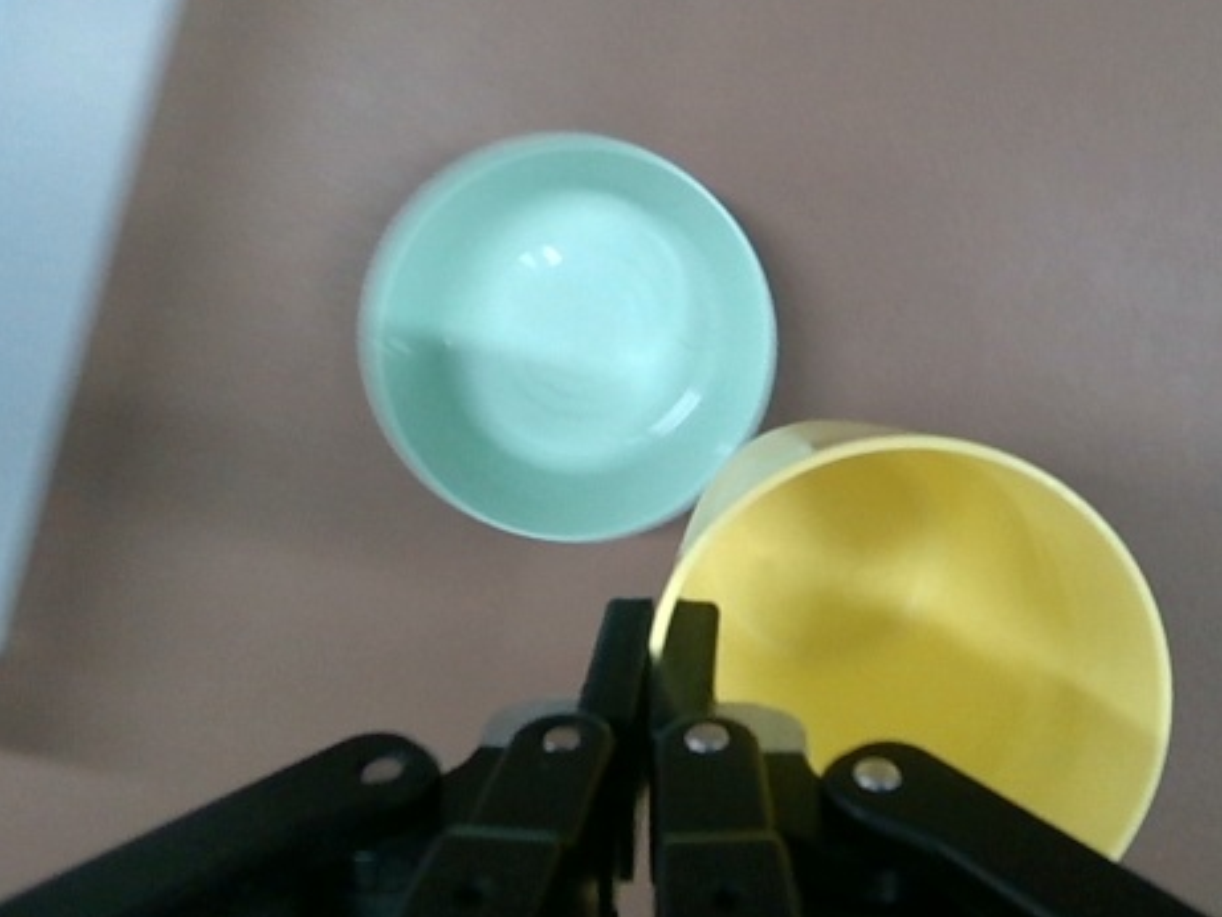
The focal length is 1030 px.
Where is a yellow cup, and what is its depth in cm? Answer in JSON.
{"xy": [918, 589], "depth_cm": 21.9}
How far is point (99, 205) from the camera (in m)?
0.329
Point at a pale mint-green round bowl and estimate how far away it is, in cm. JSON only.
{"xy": [565, 337], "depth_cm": 34.6}
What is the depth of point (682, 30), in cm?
34.6
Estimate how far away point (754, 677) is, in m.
0.215
